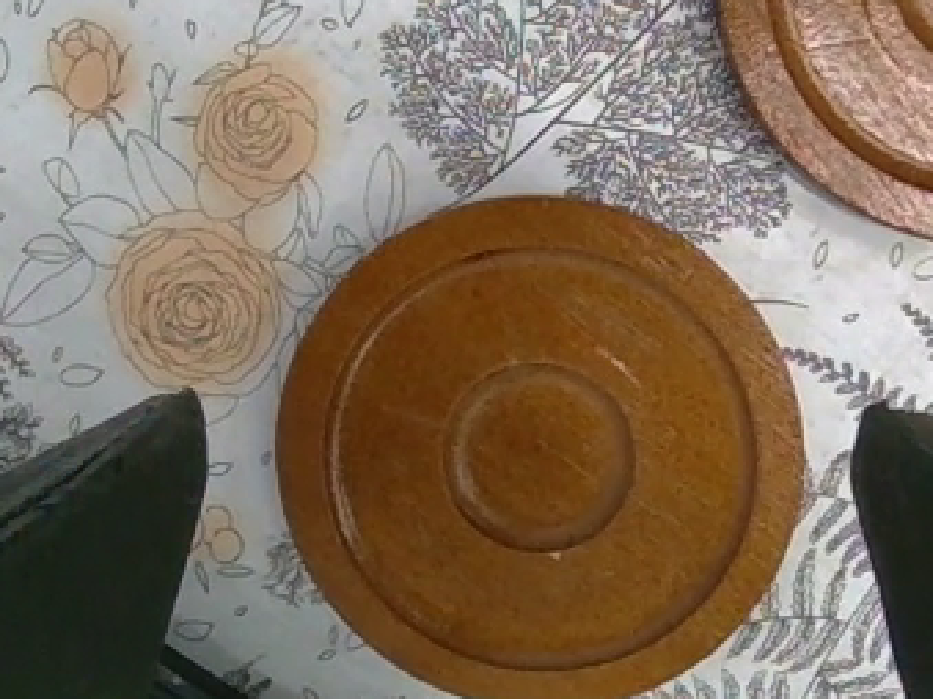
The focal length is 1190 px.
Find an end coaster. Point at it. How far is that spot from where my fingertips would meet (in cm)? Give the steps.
Where the fingertips would meet: pixel (527, 440), depth ≈ 14.9 cm
End coaster: pixel (543, 463), depth ≈ 24.9 cm
Forward = object depth - fingertip depth = 24.9 - 14.9 = 10.0 cm
Right of the fingertips ≈ 0.2 cm
Down from the fingertips ≈ 1.8 cm
Total distance = sqrt(forward^2 + right^2 + down^2) = sqrt(10.0^2 + 0.2^2 + 1.8^2) = 10.2 cm
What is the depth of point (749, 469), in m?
0.244
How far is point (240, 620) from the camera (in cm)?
26.6
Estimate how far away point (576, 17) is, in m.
0.244
